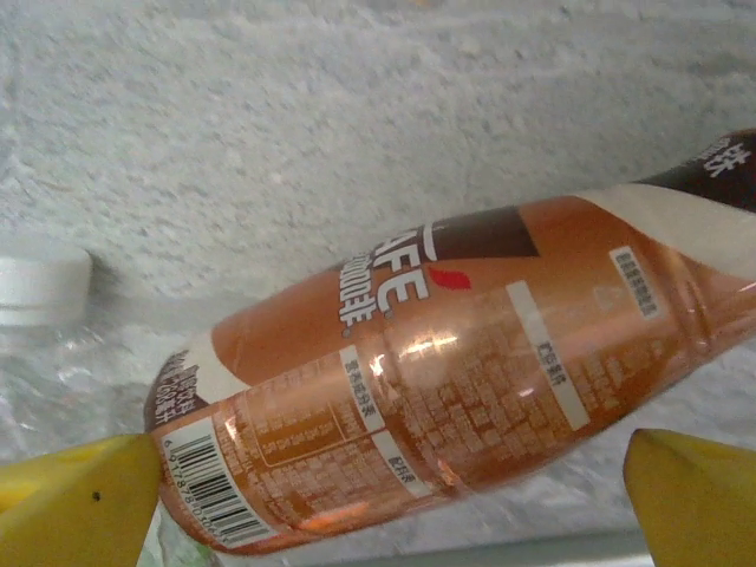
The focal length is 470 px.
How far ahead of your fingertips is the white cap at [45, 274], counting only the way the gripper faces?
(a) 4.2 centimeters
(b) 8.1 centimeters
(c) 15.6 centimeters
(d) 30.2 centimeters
a
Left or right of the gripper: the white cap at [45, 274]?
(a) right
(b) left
b
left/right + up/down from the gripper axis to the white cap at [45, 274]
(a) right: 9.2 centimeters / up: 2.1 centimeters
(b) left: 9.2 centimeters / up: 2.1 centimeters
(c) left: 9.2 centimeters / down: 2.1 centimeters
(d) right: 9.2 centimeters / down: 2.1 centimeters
b
